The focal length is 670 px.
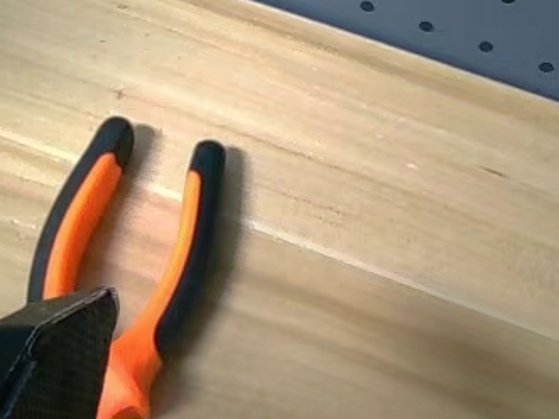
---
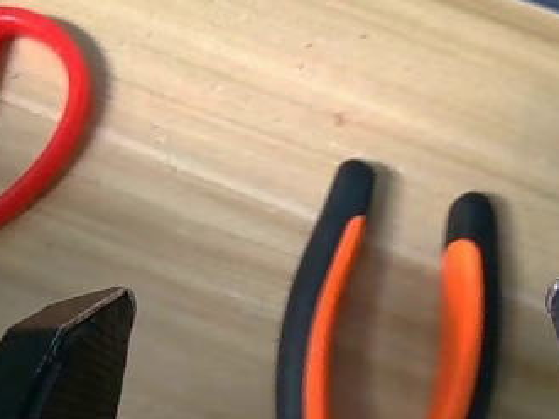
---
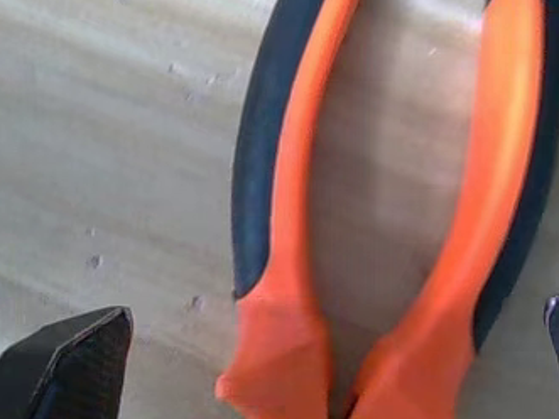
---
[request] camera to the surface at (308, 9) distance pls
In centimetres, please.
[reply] 11.9 cm
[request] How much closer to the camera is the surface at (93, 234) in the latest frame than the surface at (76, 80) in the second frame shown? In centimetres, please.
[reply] 7.6 cm
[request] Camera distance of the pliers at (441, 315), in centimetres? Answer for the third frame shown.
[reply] 11.1 cm
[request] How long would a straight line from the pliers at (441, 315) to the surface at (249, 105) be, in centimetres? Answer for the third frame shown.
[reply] 5.0 cm
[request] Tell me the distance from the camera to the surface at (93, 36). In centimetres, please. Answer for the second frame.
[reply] 22.2 cm
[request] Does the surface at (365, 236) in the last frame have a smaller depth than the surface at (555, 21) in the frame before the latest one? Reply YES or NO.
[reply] YES
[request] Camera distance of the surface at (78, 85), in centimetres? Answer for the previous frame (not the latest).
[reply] 20.6 cm
